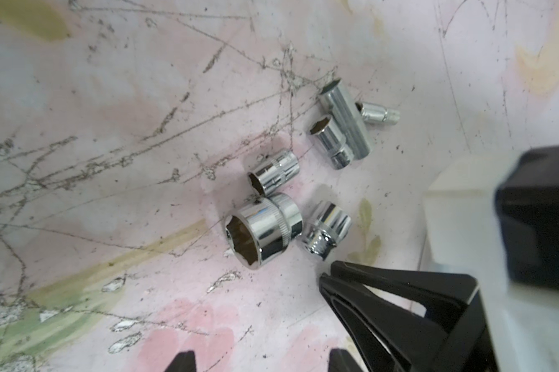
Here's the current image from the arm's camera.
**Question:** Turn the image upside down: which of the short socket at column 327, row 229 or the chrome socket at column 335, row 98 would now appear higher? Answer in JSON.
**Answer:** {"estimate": "the short socket"}

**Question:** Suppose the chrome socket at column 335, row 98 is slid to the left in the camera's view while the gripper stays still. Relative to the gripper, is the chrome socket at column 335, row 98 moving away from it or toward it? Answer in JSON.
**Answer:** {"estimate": "toward it"}

